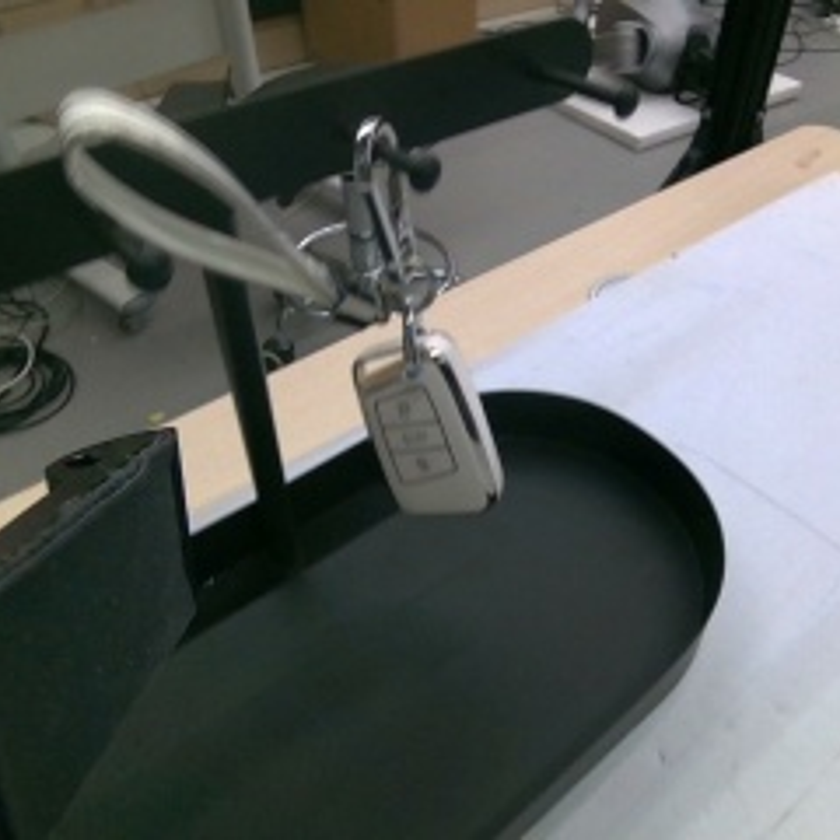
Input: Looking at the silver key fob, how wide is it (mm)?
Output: 37 mm
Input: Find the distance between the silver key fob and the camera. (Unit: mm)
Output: 238 mm
